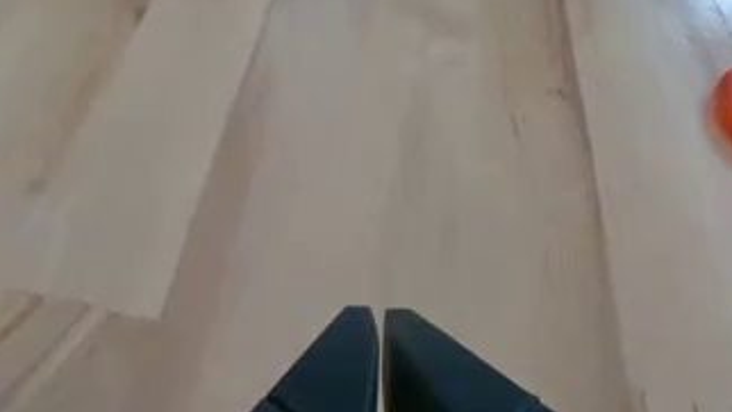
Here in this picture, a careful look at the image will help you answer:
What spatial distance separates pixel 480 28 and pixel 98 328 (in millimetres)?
224

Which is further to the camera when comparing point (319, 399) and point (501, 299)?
point (501, 299)

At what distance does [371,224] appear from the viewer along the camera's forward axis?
9.59 inches

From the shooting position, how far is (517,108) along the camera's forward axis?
30.5 centimetres

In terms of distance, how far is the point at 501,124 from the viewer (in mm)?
296

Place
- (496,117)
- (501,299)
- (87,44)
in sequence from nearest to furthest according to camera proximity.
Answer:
(501,299), (87,44), (496,117)

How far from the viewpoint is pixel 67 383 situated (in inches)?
7.16

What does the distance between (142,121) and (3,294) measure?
80mm

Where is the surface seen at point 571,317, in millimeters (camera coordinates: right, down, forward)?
(65, 35, 237)

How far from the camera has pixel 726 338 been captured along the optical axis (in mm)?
247

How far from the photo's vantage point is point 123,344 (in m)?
0.193

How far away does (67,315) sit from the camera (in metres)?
0.194

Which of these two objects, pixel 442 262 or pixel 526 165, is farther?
pixel 526 165

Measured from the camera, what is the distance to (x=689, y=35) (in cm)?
38.1

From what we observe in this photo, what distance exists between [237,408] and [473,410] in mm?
129

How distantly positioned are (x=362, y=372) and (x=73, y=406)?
0.126 metres

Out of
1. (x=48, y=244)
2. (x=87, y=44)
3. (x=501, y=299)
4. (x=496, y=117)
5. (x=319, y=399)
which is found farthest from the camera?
(x=496, y=117)

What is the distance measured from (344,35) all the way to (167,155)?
10.6 cm

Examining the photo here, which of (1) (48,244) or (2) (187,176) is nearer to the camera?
(1) (48,244)

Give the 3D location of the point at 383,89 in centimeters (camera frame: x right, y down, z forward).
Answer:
(0.6, -4.6, 29.3)

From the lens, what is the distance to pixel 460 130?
11.28 inches

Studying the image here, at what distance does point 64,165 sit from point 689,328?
0.209 meters

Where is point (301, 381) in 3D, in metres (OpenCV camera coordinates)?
(-0.007, 0.019, 0.078)
